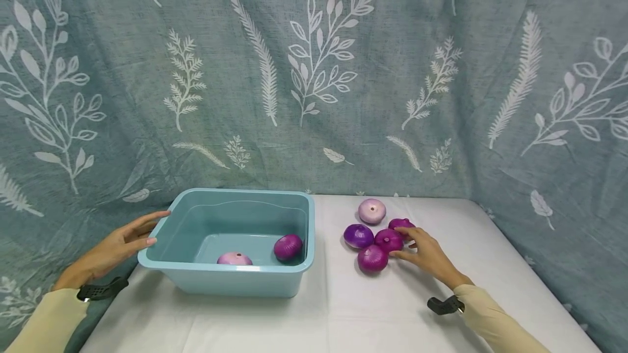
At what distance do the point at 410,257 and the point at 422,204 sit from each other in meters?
0.337

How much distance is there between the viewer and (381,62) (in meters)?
0.544

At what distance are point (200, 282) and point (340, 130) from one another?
51.8 cm

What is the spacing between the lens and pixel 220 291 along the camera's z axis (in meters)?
0.535

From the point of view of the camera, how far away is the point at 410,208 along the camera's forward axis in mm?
809

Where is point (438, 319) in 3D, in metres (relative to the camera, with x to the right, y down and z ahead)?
(0.281, 0.340, 0.517)

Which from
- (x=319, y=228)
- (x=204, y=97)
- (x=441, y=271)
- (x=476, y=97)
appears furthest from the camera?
(x=319, y=228)

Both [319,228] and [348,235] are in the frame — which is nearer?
[348,235]

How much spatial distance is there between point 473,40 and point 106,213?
0.872 metres

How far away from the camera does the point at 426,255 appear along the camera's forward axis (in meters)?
0.524

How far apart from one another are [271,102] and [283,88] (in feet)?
0.180

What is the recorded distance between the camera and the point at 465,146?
0.693 meters

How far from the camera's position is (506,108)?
56.7cm

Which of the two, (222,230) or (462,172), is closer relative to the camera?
(222,230)

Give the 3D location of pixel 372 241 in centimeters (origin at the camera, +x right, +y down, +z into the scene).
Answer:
(17.5, 19.2, 64.1)

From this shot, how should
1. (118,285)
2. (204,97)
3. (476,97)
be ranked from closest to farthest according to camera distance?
(118,285) < (476,97) < (204,97)

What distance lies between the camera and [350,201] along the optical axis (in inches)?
31.45

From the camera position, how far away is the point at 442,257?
518 millimetres

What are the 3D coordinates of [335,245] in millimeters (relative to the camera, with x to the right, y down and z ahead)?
(81, 215, 677)

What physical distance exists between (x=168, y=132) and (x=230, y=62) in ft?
0.862

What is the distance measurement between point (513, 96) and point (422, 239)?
1.377 feet

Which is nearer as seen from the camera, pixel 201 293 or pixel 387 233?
pixel 201 293

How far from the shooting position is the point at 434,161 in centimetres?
73.9
